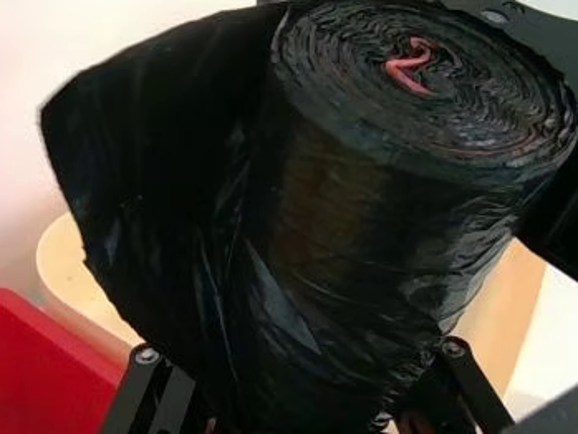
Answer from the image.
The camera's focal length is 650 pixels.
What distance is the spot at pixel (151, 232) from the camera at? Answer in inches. 4.2 in
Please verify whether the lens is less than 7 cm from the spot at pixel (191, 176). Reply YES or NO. NO
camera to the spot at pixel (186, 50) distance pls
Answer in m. 0.095 m
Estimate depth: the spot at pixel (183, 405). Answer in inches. 5.2 in
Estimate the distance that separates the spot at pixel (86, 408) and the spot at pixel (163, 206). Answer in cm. 23.3 cm
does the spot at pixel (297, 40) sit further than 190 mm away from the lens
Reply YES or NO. NO
